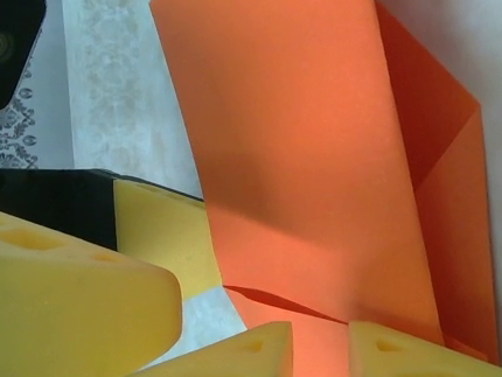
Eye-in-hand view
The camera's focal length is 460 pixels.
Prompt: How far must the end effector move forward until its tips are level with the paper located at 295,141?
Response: Roughly 3 cm

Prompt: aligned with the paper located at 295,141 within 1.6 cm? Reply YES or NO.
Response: NO

